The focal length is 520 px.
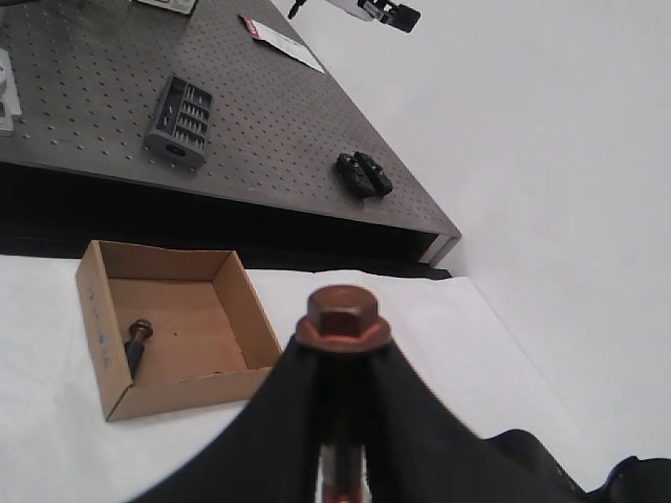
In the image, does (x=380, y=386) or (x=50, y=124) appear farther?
(x=50, y=124)

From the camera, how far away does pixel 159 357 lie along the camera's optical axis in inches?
18.37

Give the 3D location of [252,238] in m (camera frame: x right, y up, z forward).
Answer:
(-0.111, -0.012, 0.686)

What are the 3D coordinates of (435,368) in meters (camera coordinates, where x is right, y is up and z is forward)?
(0.133, -0.186, 0.695)

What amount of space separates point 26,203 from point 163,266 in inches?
5.47

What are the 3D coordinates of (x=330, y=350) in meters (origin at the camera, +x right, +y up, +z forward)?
(-0.001, -0.024, 0.101)

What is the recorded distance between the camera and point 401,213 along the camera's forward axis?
89.2cm

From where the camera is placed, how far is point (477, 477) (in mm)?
64

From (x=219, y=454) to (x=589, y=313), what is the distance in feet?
2.747

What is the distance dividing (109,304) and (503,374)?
0.587 meters

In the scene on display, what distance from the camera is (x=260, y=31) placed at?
3.854 ft

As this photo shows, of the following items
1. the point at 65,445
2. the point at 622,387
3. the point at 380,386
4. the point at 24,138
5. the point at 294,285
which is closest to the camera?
the point at 380,386

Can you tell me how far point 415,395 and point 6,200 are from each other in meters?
0.518

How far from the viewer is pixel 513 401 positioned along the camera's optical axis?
74.1cm

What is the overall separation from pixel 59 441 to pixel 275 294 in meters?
0.288

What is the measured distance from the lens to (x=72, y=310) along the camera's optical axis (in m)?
0.453

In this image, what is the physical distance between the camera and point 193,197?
59.1cm

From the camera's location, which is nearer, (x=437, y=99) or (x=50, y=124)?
(x=50, y=124)

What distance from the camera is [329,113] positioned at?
41.42 inches

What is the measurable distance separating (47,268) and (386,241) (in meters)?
0.513

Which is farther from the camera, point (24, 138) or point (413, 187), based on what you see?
point (413, 187)

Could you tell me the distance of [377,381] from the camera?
0.303ft

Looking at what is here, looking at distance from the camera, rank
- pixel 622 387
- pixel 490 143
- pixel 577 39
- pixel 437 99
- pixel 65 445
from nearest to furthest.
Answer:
pixel 65 445
pixel 622 387
pixel 577 39
pixel 490 143
pixel 437 99
